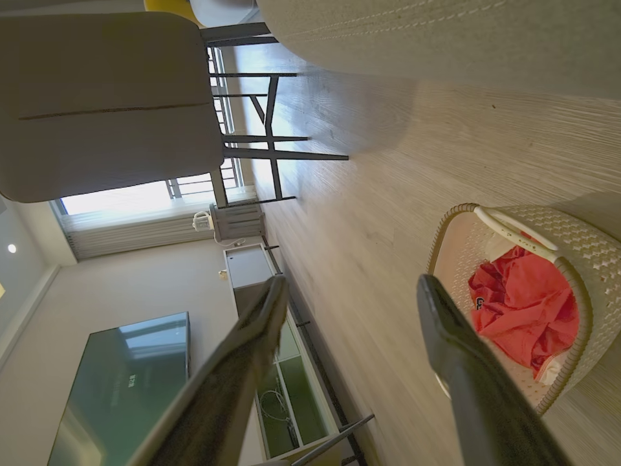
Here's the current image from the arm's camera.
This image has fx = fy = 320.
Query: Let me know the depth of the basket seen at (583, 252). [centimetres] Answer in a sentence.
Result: From the viewpoint of this photo, the basket seen at (583, 252) is 30.3 centimetres away.
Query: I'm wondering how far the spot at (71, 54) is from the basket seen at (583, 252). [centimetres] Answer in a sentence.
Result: Going straight from the basket seen at (583, 252) to the spot at (71, 54) covers 102.8 centimetres.
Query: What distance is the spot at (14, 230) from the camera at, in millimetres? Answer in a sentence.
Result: The camera is separated from the spot at (14, 230) by 3293 millimetres.
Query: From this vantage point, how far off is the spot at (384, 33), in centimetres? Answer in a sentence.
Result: Along the camera's viewing axis, the spot at (384, 33) is 21.0 centimetres out.
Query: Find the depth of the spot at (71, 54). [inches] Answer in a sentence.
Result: The camera is separated from the spot at (71, 54) by 29.8 inches.
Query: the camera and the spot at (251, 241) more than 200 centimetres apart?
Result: yes
